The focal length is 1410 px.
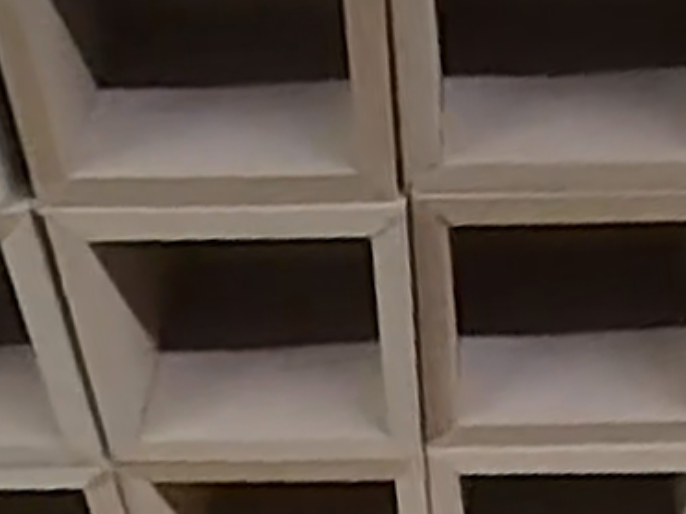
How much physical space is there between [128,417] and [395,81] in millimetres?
93

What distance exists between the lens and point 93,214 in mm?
246

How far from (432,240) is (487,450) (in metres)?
0.05

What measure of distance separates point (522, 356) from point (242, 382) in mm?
59

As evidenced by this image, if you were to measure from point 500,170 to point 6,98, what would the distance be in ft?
0.26

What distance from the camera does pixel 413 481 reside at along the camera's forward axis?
28.1cm

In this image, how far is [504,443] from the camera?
276 mm

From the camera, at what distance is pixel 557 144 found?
24.1 cm

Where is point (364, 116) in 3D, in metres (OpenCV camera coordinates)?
(0.004, -0.023, 0.230)

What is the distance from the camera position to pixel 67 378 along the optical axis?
26.8 centimetres

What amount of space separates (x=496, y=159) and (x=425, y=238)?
0.02m

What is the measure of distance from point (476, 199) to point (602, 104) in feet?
0.10

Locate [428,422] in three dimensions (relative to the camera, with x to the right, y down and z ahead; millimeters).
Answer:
(17, 32, 273)

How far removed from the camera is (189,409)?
11.40 inches

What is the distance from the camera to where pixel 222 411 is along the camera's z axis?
29.2 cm

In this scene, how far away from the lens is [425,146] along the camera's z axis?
236mm

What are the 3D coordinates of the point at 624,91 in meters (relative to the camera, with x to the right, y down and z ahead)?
(0.051, -0.030, 0.253)

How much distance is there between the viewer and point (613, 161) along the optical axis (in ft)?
0.77
